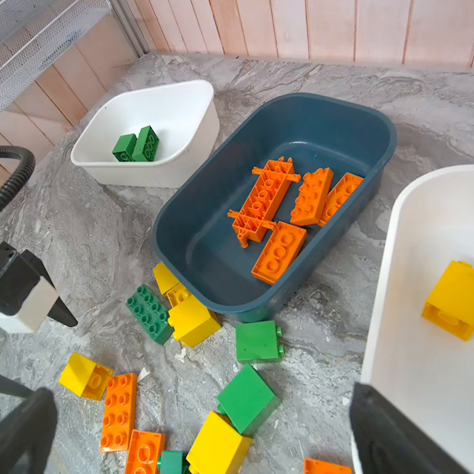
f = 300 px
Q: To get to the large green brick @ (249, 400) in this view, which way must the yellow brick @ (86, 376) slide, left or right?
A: Right
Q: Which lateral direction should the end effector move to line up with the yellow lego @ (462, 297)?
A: Right
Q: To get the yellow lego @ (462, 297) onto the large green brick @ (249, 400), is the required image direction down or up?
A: Down
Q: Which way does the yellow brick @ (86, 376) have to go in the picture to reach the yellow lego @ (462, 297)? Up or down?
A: Up
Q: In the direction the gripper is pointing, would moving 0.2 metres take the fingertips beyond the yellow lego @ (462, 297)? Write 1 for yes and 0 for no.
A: 1
